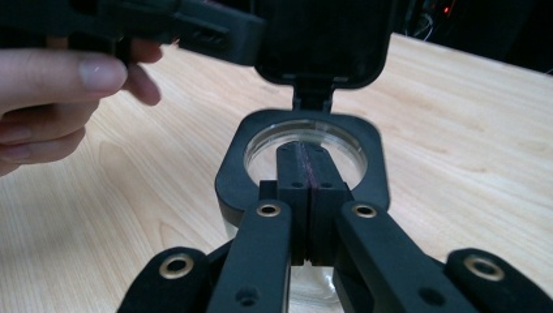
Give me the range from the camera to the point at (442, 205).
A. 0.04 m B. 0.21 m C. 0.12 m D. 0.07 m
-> B
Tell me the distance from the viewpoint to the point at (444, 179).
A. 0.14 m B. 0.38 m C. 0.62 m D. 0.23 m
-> D
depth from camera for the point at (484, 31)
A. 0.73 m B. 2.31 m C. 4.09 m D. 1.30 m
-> D
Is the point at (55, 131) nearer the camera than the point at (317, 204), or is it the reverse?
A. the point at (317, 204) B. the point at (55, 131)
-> A
